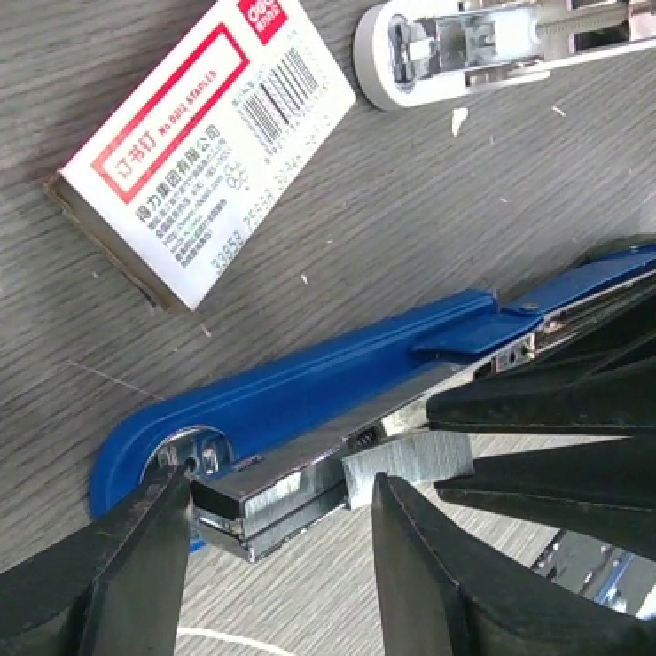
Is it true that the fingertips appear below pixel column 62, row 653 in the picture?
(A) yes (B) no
(B)
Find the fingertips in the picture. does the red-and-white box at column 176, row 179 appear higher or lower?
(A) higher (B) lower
(A)
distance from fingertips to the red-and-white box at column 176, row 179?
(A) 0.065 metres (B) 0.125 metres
(A)
